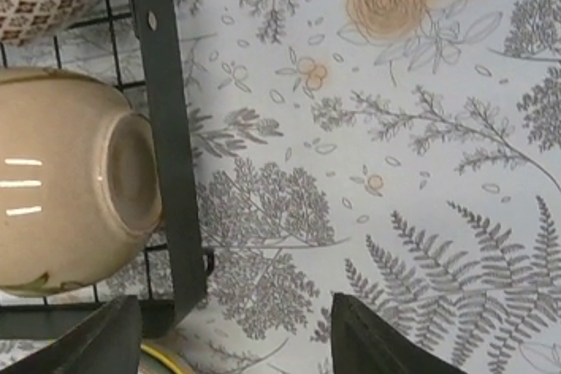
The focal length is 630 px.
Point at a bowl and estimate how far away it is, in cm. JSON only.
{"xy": [51, 175], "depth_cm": 26.2}
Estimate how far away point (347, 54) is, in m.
0.323
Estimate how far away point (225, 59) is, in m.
0.342
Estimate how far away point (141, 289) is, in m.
0.389
